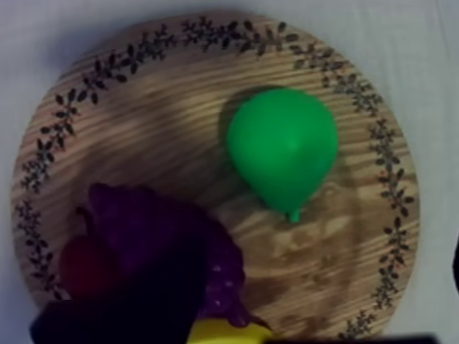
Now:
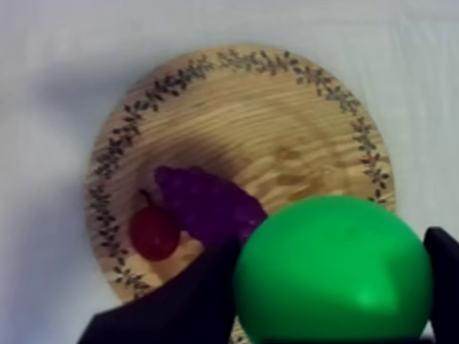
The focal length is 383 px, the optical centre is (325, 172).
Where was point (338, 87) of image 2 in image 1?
[353, 76]
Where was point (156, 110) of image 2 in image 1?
[96, 102]
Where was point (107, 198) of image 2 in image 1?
[37, 217]
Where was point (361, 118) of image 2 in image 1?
[382, 120]
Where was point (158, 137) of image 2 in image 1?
[99, 138]
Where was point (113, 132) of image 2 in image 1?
[41, 131]
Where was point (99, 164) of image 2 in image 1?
[26, 173]
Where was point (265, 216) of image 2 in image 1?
[240, 255]
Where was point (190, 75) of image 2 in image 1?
[142, 52]
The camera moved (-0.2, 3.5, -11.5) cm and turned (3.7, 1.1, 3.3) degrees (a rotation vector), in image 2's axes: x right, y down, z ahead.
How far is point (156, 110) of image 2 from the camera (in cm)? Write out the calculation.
Same point in image 1: (96, 102)
Lens distortion: too large to triangulate
Depth ≈ 34.5 cm
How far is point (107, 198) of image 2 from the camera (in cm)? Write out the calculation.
Same point in image 1: (37, 217)
Lens distortion: too large to triangulate
Depth ≈ 33.2 cm
